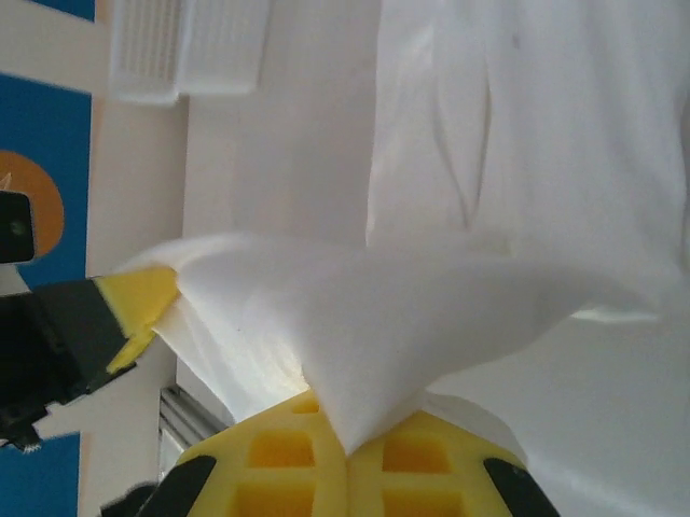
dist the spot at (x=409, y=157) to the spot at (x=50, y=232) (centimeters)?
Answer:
56.9 centimeters
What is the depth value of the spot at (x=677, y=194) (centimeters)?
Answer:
19.6 centimeters
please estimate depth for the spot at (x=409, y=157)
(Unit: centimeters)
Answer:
32.3 centimeters
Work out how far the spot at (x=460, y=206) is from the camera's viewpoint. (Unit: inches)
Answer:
11.3 inches
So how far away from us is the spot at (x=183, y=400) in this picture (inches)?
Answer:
26.4 inches
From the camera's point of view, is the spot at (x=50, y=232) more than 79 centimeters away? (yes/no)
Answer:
no
